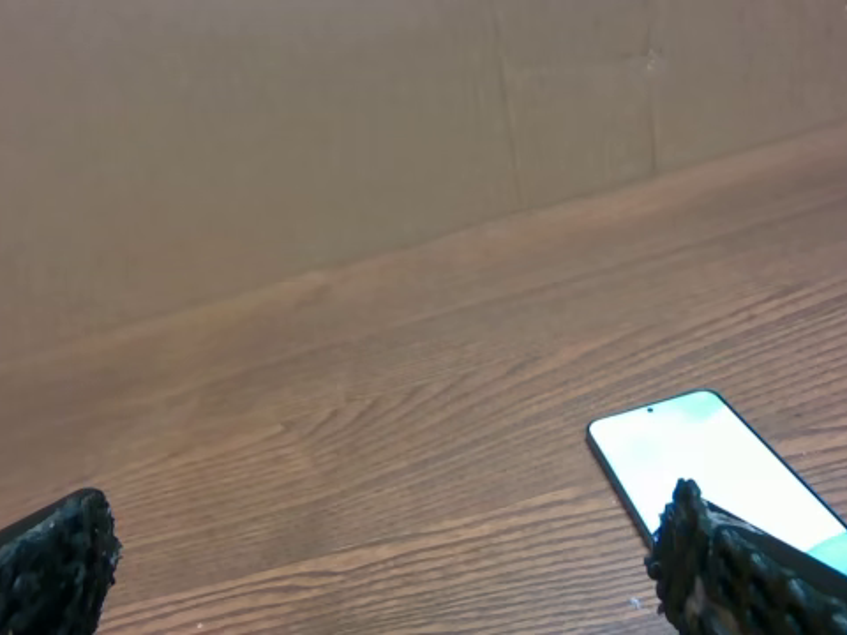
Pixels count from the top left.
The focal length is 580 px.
For alignment with the phone, would you move the gripper left or right? Answer in a sentence. Answer: Pretty sure it's right.
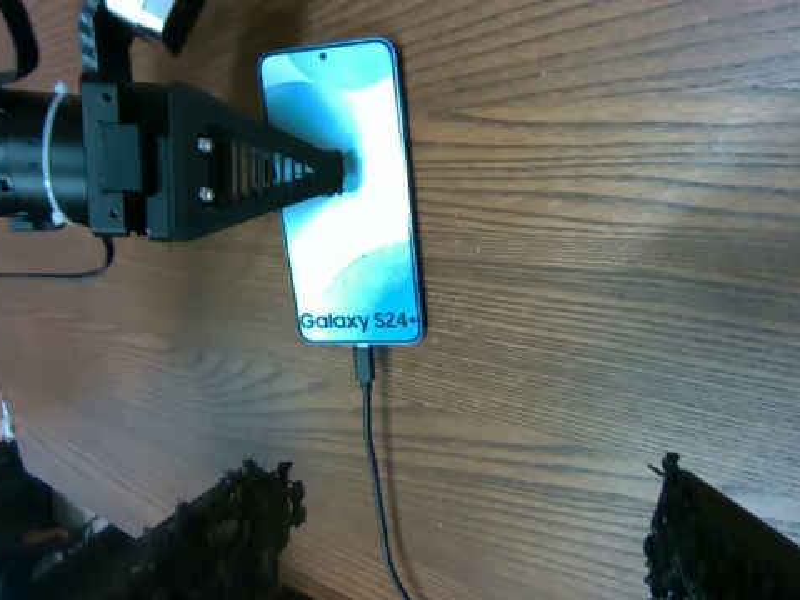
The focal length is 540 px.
For alignment with the phone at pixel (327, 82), would you move the gripper left or right? Answer in a sentence. Answer: Pretty sure it's left.
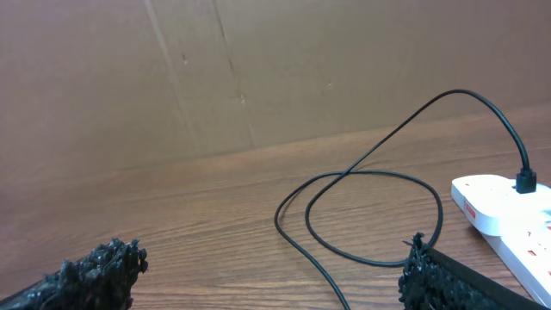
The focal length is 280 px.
For alignment with the connector, would you move the gripper left or right? Answer in a sentence. Answer: Pretty sure it's right.
